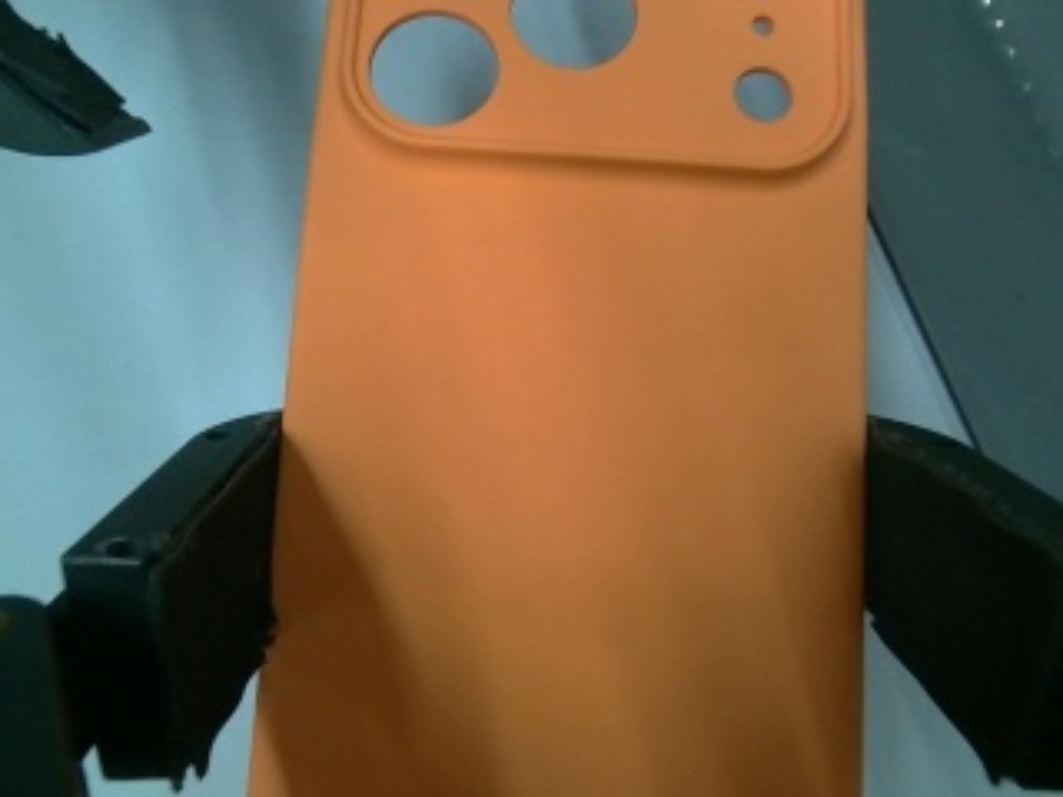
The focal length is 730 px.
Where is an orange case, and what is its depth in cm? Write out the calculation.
Location: (569, 536)
Edge pixels: (290, 398), (862, 398)
Size in pixels = 862 - 290 = 572 px
Real size ~ 6.5 cm
Distance = focal length * real size / size in pixels = 730 * 6.5 / 572 = 8.3 cm
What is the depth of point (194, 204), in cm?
15.5
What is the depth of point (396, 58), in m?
0.16
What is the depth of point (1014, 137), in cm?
14.6
